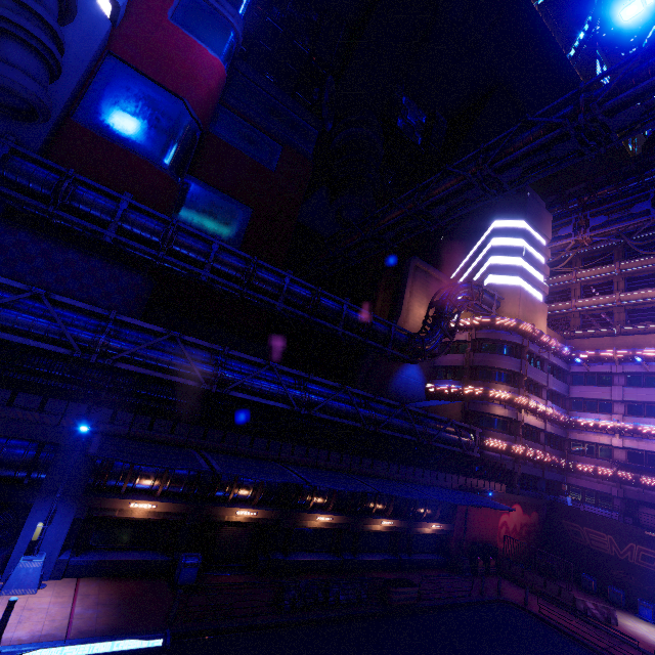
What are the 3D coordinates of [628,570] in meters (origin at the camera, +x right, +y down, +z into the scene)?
(24.55, 19.80, 26.67)

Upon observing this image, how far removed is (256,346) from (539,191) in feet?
247

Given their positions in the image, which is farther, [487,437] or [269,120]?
[269,120]

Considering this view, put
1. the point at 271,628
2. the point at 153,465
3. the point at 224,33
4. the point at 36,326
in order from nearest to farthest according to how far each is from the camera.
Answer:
the point at 153,465 < the point at 36,326 < the point at 271,628 < the point at 224,33

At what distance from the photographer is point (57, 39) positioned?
13.5 m

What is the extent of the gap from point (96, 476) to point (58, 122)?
18584 mm

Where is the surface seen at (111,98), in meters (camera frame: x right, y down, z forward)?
(-13.11, -13.85, 19.83)

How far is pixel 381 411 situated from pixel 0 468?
746 inches

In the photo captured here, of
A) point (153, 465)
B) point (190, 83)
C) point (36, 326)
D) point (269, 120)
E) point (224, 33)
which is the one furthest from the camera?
point (269, 120)

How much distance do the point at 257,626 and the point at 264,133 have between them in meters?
38.6

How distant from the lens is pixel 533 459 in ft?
106

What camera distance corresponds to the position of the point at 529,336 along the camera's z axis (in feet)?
114

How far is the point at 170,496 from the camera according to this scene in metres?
16.2

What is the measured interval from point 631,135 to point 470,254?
27.5m

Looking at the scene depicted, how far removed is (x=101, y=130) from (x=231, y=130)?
51.0 ft

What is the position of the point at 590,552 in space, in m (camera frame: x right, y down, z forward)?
(23.20, 19.85, 28.94)

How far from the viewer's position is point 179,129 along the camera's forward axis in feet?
71.8

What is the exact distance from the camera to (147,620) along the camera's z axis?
39.5 ft

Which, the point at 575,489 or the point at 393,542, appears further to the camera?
the point at 575,489

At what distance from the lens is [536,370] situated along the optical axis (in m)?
34.9

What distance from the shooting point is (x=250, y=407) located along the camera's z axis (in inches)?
711

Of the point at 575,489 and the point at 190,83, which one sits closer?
the point at 190,83

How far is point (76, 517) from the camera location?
13.5 m
